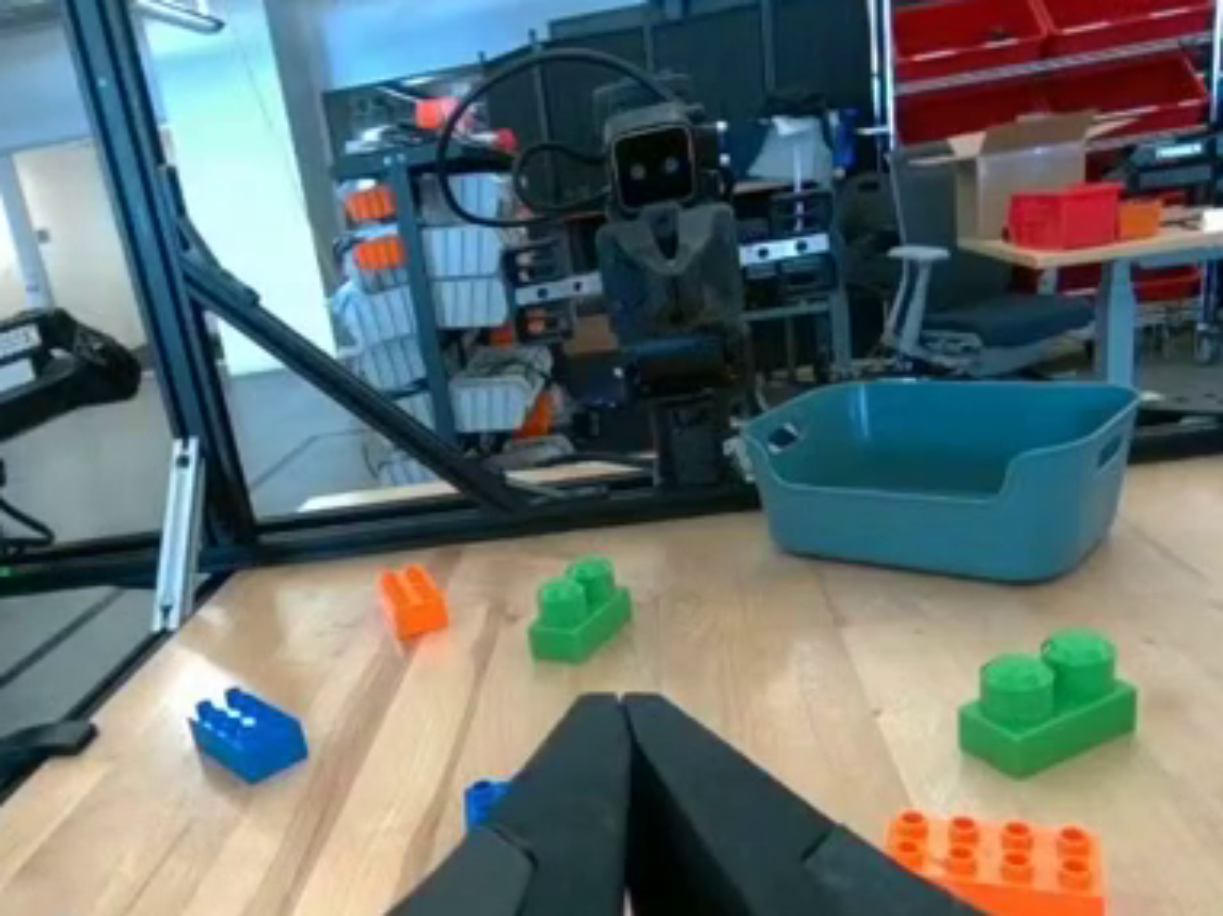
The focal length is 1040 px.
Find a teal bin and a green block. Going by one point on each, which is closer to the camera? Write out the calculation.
Teal bin: at (856, 443), depth: about 69.4 cm
Green block: at (1058, 706), depth: about 39.7 cm
Depths: 39.7 < 69.4
Answer: green block
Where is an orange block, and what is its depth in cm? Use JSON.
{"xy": [1019, 869], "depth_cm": 31.1}
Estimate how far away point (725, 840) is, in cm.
7.2
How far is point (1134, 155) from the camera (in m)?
2.452
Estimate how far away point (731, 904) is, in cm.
6.6
